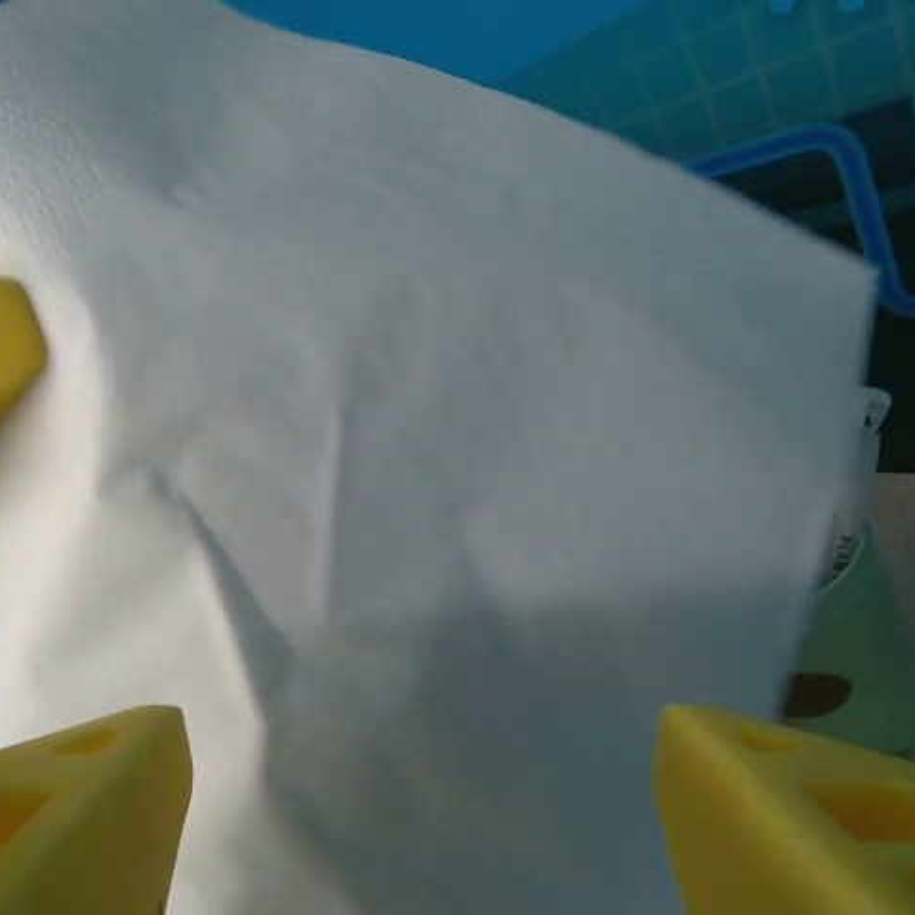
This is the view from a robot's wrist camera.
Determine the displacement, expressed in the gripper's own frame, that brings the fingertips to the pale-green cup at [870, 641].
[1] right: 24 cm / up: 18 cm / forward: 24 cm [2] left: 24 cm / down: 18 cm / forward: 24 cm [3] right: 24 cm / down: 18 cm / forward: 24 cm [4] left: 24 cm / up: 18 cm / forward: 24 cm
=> [3] right: 24 cm / down: 18 cm / forward: 24 cm
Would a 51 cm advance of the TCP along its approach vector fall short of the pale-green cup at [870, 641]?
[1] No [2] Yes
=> [1] No
